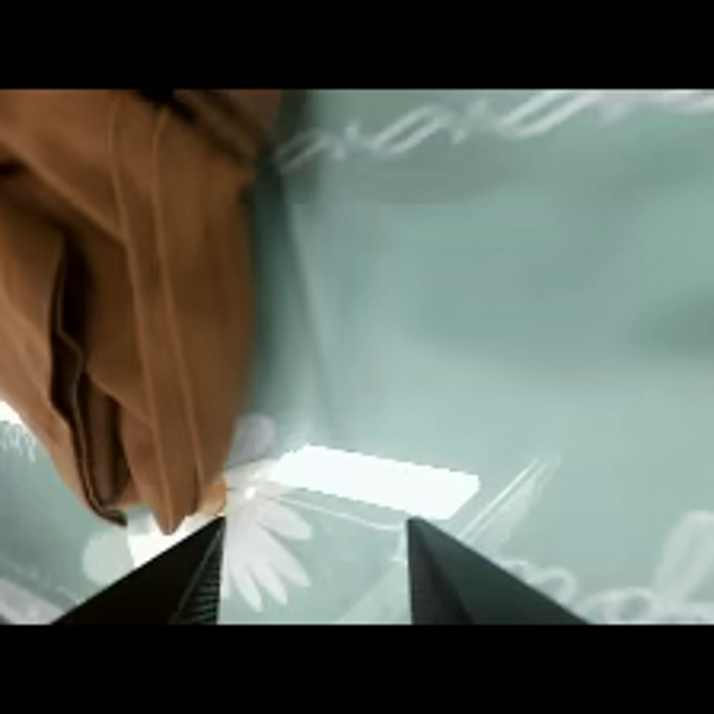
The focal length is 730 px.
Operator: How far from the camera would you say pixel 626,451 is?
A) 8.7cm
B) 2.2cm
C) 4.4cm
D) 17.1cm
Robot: D
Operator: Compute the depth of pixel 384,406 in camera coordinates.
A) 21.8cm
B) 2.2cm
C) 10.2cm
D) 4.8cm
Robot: A
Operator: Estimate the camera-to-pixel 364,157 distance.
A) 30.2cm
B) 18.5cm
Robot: B
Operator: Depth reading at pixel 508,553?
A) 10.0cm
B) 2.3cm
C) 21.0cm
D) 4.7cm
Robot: C
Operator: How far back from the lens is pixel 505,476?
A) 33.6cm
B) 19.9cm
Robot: B
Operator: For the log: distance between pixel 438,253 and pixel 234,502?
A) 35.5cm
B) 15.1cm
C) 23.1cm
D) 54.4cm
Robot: B
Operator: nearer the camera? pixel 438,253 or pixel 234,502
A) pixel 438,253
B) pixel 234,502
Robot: A
